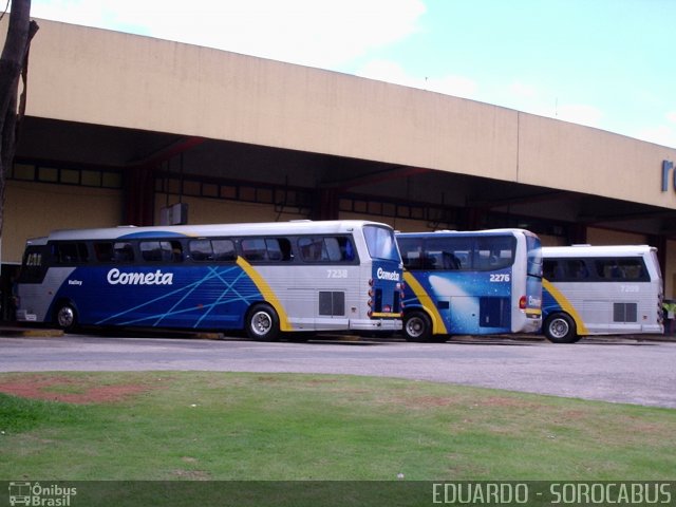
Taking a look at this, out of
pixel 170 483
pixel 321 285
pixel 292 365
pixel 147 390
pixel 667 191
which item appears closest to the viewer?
pixel 170 483

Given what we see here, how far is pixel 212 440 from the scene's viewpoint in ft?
25.0

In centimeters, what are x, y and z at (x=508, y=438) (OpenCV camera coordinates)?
(148, 160, 822)

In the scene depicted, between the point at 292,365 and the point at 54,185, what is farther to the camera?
the point at 54,185

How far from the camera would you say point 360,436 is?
801 centimetres

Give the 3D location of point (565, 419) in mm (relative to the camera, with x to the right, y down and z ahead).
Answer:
(2225, 1626, 9289)

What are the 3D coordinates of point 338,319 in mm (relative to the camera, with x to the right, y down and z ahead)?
(13, 1611, 23188)

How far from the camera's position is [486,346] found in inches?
920

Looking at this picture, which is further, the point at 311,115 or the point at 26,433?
the point at 311,115

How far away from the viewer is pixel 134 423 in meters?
8.21

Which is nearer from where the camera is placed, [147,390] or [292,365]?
[147,390]

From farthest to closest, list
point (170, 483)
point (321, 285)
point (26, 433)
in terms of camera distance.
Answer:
point (321, 285)
point (26, 433)
point (170, 483)

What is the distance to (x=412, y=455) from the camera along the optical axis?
24.1ft

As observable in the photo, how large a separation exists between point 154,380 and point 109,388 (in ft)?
2.71

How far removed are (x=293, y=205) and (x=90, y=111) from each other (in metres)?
12.1

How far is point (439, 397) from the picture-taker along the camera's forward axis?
10.4 meters

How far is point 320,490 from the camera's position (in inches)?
248

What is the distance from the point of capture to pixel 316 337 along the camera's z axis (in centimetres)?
2773

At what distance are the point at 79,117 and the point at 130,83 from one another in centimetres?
172

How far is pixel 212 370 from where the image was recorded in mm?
13125

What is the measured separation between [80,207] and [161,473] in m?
26.6

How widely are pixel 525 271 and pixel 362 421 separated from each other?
56.8ft

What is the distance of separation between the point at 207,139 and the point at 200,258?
448 cm
